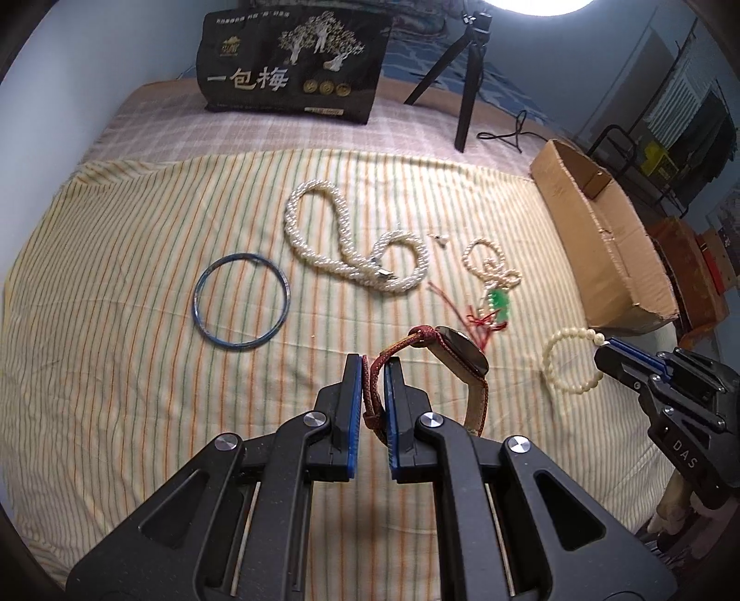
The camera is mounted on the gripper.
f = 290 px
Operator: What depth does the camera see the wristwatch @ <456, 353> at? Give it in millimeters. A rough figure will do. Don't use digits.
Robot: one hundred eleven millimetres
Operator: Find the real distance, not the image one, between the wristwatch @ <456, 353> and pixel <358, 508>. Give it in millimeters. A rough figure will do. Don't use digits.
Robot: one hundred fifteen millimetres
Operator: Given 900 millimetres, is pixel <551, 134> nearer the camera than that?
Robot: yes
Operator: Find which of pixel <358, 508> and pixel <336, 154> lies farther from the camera.
Robot: pixel <336, 154>
Operator: Pick the farther one: pixel <380, 274> or pixel <544, 253>.
Robot: pixel <544, 253>
Operator: What's the depth to pixel <159, 463>? Give it in millimeters. A rough figure will do. Don't use digits.
Robot: one hundred sixteen millimetres
Operator: Pixel <388, 331> — depth? Give it in millimeters. A rough figure will do. Don't use digits.
Robot: one hundred ninety-one millimetres
